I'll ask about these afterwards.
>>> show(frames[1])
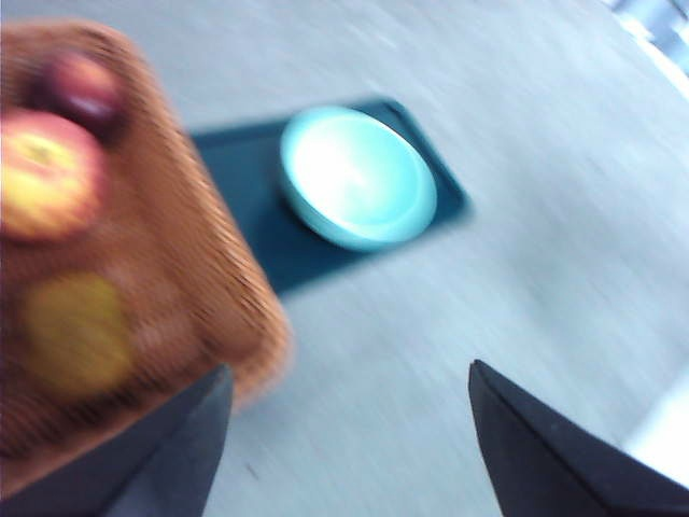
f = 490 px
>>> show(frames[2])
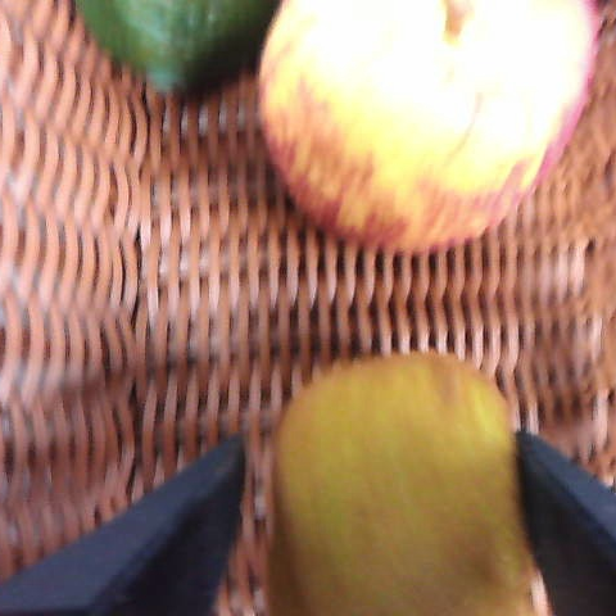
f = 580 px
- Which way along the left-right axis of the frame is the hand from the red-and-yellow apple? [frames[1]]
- right
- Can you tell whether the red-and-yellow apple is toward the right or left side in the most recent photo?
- right
